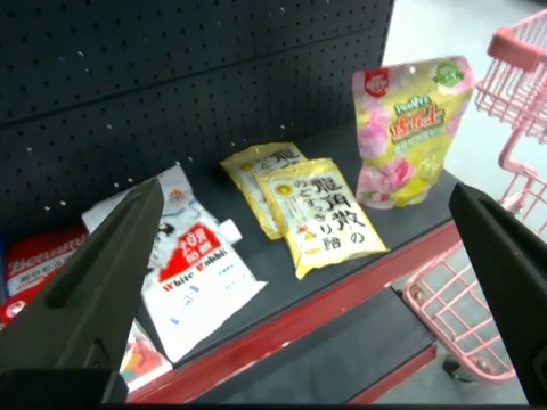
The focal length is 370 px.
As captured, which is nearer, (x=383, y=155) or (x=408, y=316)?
(x=383, y=155)

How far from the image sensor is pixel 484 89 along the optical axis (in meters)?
0.54

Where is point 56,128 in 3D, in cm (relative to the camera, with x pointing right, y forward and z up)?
(-27.4, 47.7, 9.7)

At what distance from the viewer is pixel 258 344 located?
44.7 centimetres

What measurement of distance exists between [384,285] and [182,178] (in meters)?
0.32

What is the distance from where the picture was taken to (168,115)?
21.46 inches

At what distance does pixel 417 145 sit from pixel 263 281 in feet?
0.93

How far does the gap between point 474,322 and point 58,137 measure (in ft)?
3.26

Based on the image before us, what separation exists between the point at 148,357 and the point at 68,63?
34.8 cm

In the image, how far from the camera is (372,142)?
0.50m

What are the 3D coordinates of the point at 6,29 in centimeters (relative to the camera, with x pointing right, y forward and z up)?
(-27.7, 39.5, 18.3)

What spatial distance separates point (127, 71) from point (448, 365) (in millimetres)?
885

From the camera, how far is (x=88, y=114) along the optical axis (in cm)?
48.7

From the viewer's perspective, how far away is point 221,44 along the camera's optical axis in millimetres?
521

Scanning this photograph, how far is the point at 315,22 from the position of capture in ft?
1.88

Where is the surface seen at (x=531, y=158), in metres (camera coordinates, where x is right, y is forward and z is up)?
(1.072, 1.535, 0.192)

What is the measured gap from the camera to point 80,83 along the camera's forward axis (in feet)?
1.51

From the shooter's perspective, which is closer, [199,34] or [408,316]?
[199,34]

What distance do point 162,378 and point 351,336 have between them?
21.37 inches

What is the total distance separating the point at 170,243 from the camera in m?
0.47

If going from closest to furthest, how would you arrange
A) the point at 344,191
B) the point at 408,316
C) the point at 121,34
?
the point at 121,34
the point at 344,191
the point at 408,316

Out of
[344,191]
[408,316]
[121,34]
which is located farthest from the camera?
[408,316]

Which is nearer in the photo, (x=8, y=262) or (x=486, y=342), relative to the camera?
(x=8, y=262)
